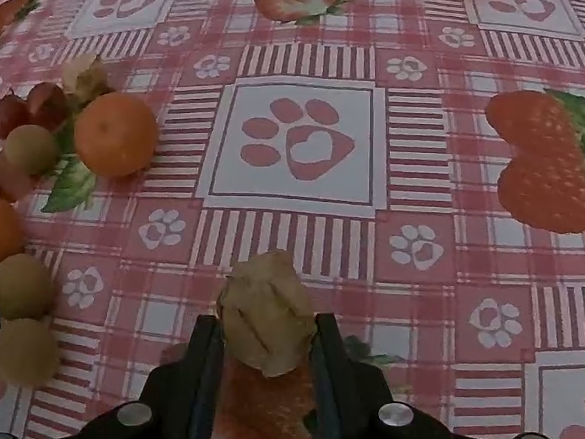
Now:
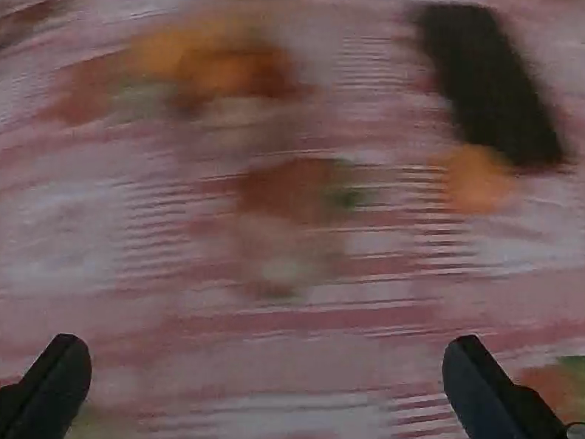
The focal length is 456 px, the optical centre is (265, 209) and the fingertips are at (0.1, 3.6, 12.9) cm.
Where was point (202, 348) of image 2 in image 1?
[223, 51]
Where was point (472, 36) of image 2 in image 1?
out of view
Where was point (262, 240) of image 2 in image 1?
out of view
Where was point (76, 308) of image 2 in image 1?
[123, 39]
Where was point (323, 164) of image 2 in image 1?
out of view
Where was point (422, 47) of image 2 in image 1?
out of view
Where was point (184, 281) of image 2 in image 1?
[217, 16]
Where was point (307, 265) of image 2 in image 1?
[321, 5]
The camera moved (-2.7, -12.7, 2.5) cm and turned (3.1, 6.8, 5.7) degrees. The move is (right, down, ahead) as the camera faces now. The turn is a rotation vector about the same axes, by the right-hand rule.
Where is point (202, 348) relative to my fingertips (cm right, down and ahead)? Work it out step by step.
Match in image 1: (223, 51)
Lens distortion: small
With the camera's turn undone = (223, 51) rotated by (-3.1, -6.8, -5.7) degrees = (154, 83)
Parallax in y = 83 - 348 = -265 px
Pixels from centre = 83 - 209 = -126 px
Depth = (focal length * move down - pixels from centre * move ahead) / parallax = (456 * (-12.7) - (-126) * 2.5) / (-265) = (-5791.2 - (-315)) / (-265) = -5476.2 / (-265) = 20.7 cm
Right of the camera ≈ -3.0 cm
Down from the camera ≈ 6.5 cm
From the fingertips = (right, down, depth) - fingertips = (-3.0, 6.5, 20.7) - (0.1, 3.6, 12.9) = (-3.1, 2.9, 7.8) cm
Would the fingertips close on that exact spot? no
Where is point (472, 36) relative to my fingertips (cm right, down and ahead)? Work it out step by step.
Match in image 1: out of view, so can't triangulate
Depth ≈ 28.5 cm
Right of the camera ≈ 14.8 cm
Down from the camera ≈ -12.4 cm
From the fingertips = (right, down, depth) - fingertips = (14.8, -12.4, 28.5) - (0.1, 3.6, 12.9) = (14.7, -16.0, 15.6) cm
Would the fingertips close on that exact spot? no
